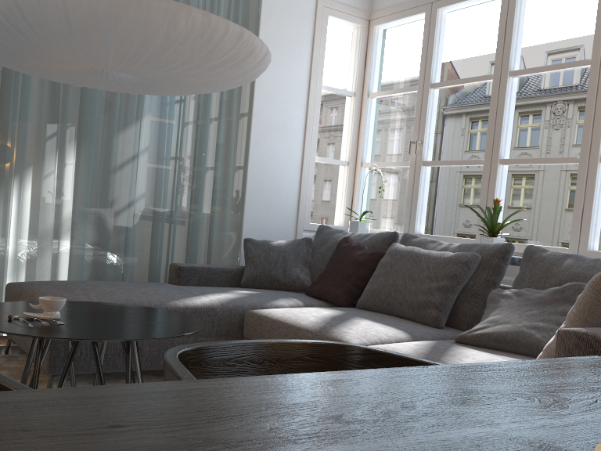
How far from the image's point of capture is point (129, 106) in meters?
4.46

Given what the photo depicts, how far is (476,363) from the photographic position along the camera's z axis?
1176mm

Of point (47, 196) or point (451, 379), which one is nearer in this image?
point (451, 379)

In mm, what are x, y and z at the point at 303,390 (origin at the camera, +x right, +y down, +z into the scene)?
(3, 214, 886)

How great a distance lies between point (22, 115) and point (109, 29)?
5.80 ft

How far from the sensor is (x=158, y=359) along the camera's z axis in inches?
134

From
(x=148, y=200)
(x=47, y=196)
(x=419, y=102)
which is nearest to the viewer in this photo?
(x=47, y=196)

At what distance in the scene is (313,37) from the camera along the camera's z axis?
517 cm

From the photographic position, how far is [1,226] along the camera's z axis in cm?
408

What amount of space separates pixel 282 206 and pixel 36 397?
436 cm

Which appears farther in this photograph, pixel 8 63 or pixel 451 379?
pixel 8 63

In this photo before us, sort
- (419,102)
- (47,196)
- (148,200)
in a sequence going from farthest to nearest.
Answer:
(419,102)
(148,200)
(47,196)

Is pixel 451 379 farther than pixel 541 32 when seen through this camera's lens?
No

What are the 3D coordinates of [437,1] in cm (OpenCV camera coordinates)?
(94, -153, 481)

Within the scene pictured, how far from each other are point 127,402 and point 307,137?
14.8ft

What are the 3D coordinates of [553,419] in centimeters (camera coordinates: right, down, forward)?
(32, 24, 84)

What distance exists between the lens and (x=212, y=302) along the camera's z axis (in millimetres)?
3632

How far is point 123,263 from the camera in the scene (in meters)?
4.48

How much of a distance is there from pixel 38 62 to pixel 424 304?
6.74ft

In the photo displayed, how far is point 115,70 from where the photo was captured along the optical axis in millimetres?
2961

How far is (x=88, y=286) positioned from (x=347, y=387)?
3.07m

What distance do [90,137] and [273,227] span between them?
1.42 metres

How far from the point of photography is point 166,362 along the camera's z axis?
1036mm
